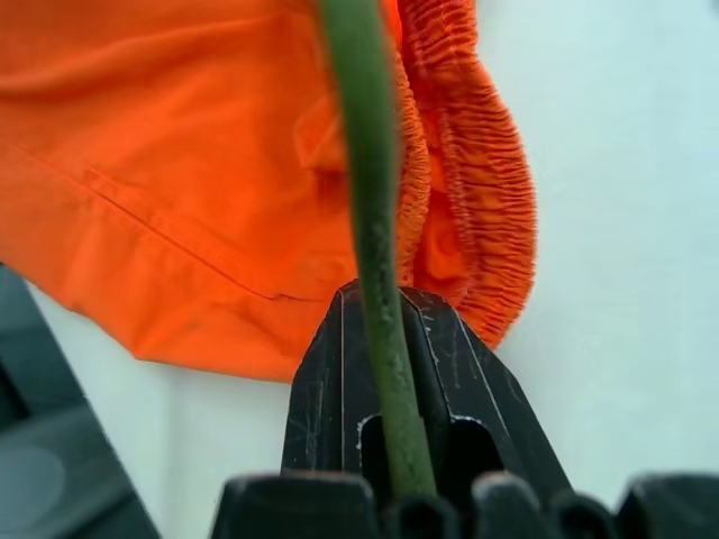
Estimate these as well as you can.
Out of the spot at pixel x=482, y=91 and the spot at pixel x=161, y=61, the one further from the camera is the spot at pixel x=161, y=61.
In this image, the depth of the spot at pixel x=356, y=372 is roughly 2.5 inches.
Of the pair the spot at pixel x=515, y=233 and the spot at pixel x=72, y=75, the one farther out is the spot at pixel x=72, y=75.
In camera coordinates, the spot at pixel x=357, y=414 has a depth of 2.3 inches.
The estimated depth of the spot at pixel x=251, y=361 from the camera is 7.4 inches.
